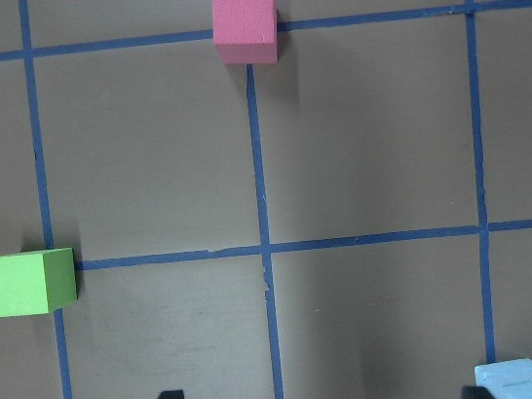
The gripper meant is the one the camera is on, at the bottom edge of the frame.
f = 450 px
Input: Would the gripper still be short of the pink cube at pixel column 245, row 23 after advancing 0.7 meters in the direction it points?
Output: nope
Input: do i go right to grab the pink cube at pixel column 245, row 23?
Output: nope
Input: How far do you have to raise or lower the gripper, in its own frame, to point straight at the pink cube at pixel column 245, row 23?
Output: up: 0.231 meters
